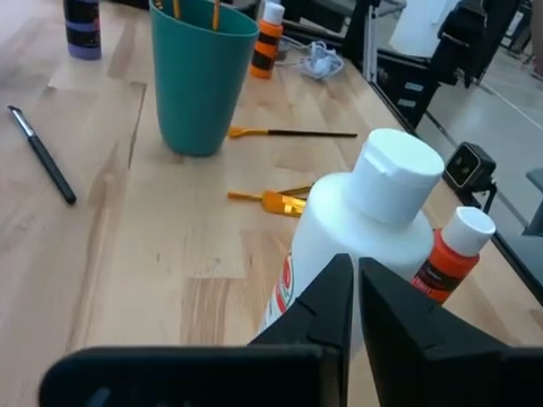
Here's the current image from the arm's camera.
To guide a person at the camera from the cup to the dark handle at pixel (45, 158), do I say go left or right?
left
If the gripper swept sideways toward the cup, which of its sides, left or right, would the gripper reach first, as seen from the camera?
right
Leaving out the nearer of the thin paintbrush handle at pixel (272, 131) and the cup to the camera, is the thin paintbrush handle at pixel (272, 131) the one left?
yes
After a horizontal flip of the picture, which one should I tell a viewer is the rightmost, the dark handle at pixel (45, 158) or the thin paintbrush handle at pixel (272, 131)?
the dark handle
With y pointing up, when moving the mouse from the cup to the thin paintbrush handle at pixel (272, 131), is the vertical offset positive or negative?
negative
